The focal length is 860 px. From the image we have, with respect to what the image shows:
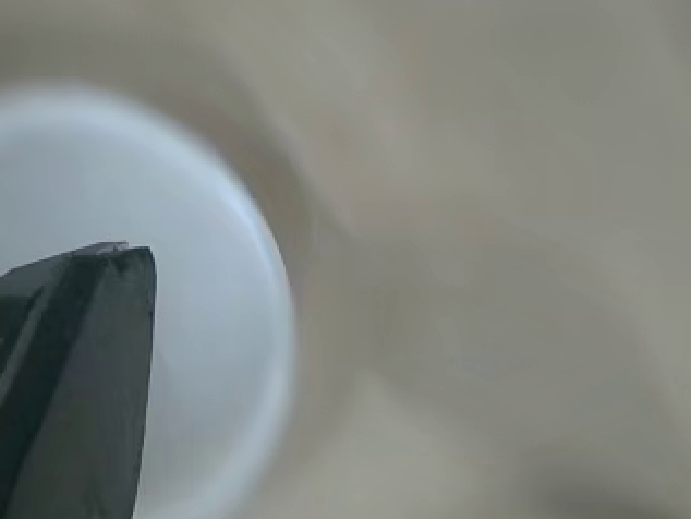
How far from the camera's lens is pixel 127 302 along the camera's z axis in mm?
91

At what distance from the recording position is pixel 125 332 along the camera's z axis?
0.089 m

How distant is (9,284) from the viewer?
0.082 meters

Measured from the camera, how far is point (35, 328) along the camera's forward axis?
0.072 meters

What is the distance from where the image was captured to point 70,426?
69 mm

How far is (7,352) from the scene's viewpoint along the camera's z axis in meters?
0.069
